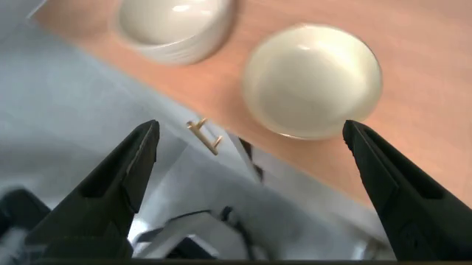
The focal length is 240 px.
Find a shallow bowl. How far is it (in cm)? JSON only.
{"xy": [313, 77], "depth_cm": 27.8}
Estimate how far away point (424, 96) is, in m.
0.253
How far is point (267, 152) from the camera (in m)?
0.264
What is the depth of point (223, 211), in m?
1.026
